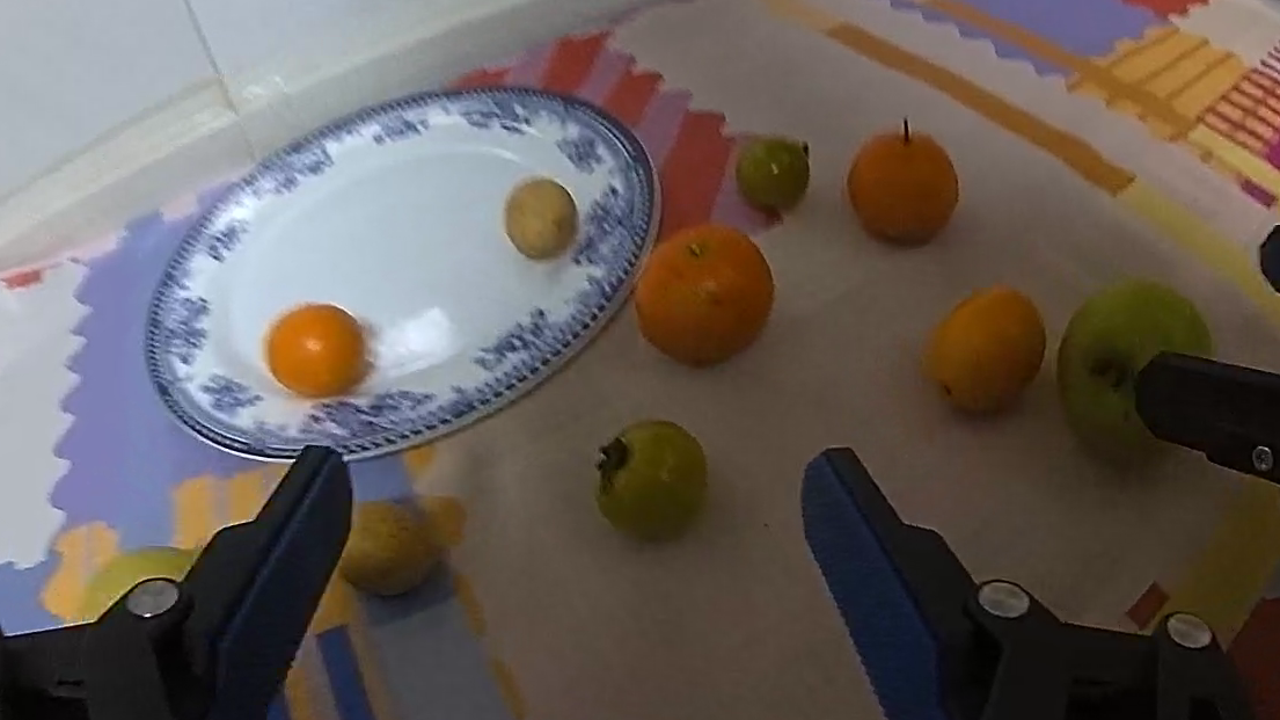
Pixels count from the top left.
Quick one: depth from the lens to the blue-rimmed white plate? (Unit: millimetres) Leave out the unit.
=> 284
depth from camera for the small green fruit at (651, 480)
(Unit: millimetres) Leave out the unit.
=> 160
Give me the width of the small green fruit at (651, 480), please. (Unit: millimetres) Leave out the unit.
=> 26
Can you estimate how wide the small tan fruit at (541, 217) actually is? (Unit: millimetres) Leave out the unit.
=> 26
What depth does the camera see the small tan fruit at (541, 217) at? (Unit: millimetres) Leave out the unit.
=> 247
